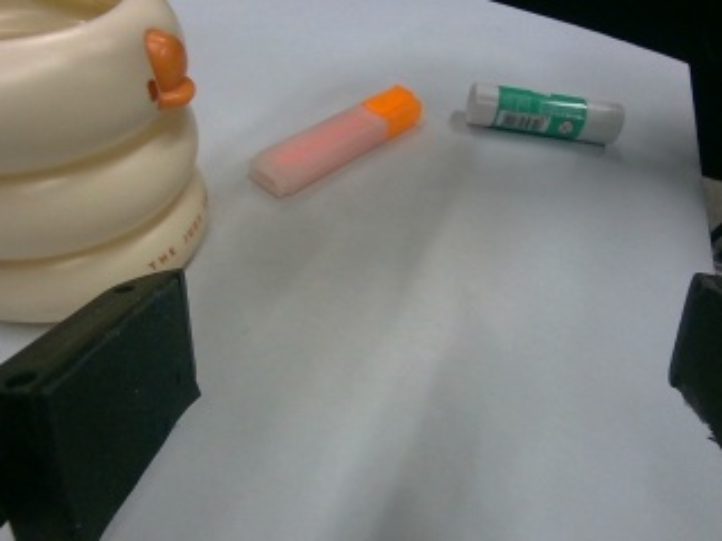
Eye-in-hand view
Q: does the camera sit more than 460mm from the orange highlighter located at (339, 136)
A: no
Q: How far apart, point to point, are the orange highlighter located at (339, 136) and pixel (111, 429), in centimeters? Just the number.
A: 21.5
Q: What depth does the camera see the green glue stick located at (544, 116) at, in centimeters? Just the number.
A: 29.8
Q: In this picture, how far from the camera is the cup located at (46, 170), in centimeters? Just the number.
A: 13.9
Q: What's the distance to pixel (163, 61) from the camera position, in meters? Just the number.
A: 0.143
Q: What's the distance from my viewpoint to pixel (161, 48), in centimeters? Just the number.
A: 14.3
